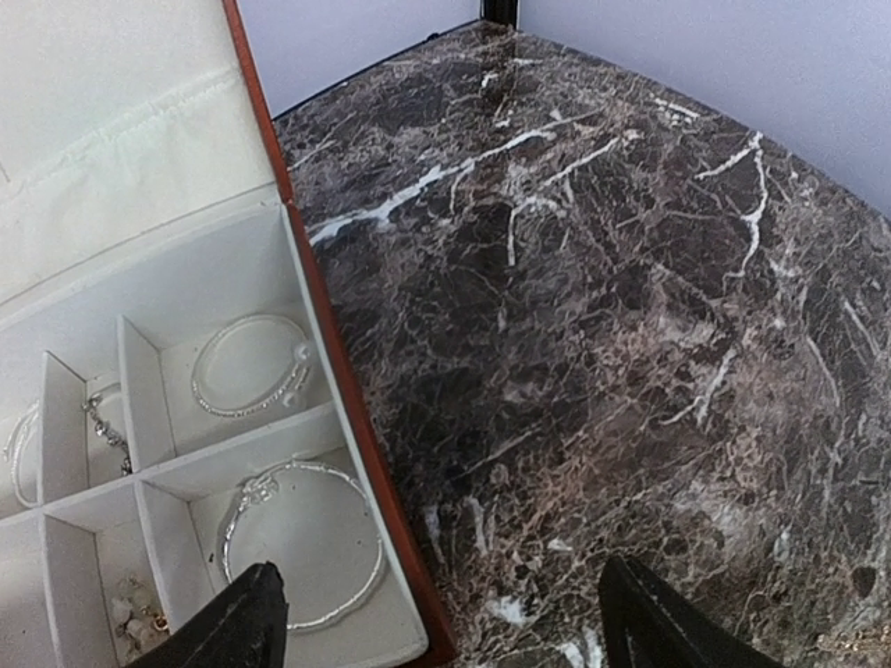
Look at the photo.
Question: Would taping a card over the left half of the image leave the jewelry box at <177, 383> mostly uncovered?
Answer: no

Question: If the camera pans left, will the cream-lined tray at <128, 320> drift toward the middle of the frame?
Answer: yes

Question: Which direction of camera yaw, left or right, would take the jewelry box at <177, 383> farther from the middle of the image?
Answer: right

